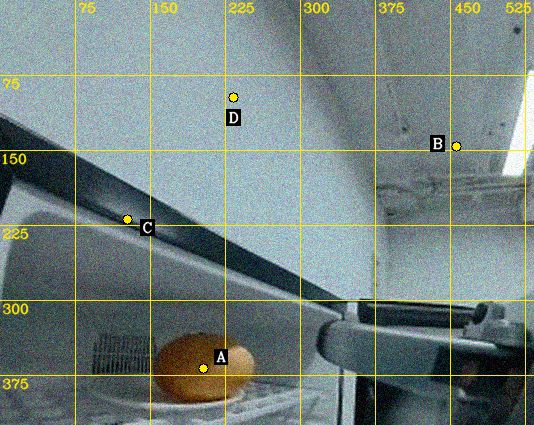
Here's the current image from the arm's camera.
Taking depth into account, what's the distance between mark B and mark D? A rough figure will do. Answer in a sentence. In the real scene, mark B and mark D are separated by 232 centimeters, point to point.
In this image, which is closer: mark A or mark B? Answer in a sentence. From the camera's viewpoint, the closer of mark A and mark B is mark A.
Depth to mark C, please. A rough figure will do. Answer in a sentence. Seen from the camera, mark C lies at a depth of 15 centimeters.
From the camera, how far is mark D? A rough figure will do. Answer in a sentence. Relative to the camera, mark D sits at a depth of 132 centimeters.
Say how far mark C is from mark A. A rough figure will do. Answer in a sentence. distance from mark C to mark A is roughly 15 centimeters
